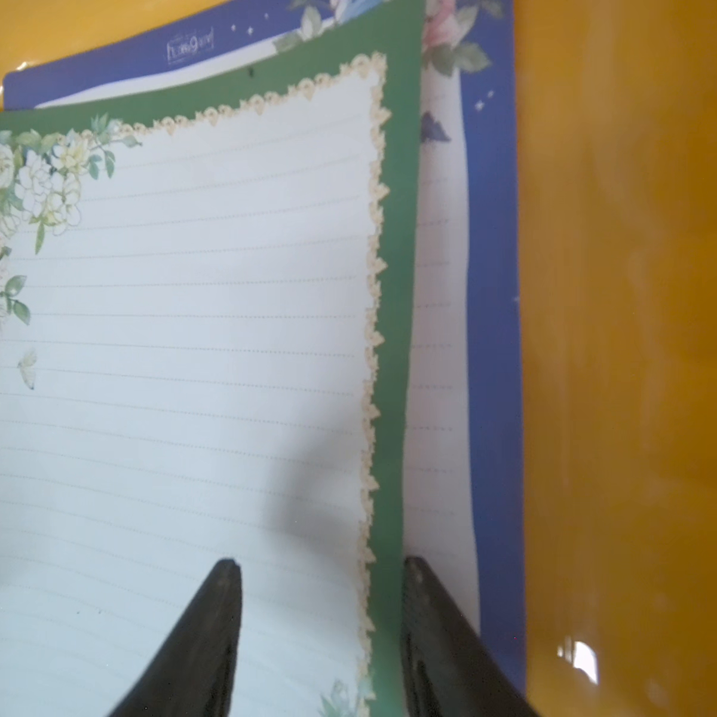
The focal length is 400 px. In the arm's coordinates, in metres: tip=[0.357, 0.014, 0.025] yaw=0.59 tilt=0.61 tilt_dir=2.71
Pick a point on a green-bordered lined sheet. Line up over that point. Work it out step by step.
Green-bordered lined sheet: pixel (166, 341)
Going straight down, the gripper lands at: (319, 571)
Gap right in the image ≈ -0.048 m
Gap up in the image ≈ 0.056 m
Image right, in the arm's axes = (cos(yaw), sin(yaw)) = (cos(0.59), sin(0.59)) = (0.831, 0.556)
Image up, in the arm's axes = (-sin(yaw), cos(yaw)) = (-0.556, 0.831)
Move = gap right × image right + gap up × image up = -0.048 × (0.831, 0.556) + 0.056 × (-0.556, 0.831) = (-0.071, 0.020) m
New position = tip + move = (0.357, 0.014) + (-0.071, 0.020) = (0.286, 0.034) m
Distance to move = √((-0.071)² + 0.020²) = 0.074 m
Lined up to begin with (within 0.02 m)? 0.074 ≥ 0.02, so no
